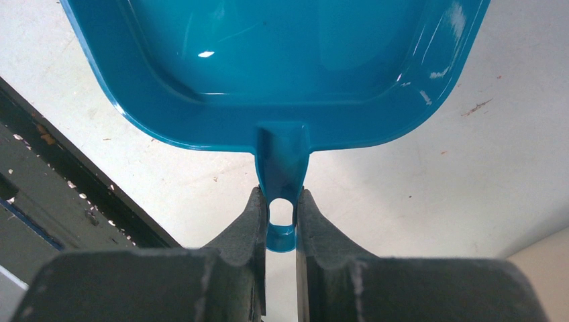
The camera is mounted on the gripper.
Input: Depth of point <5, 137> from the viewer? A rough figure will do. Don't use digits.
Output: Two hundred thirty-five millimetres
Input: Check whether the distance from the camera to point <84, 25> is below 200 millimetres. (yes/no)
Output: Yes
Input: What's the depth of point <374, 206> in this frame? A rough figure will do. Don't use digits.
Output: Two hundred forty-six millimetres
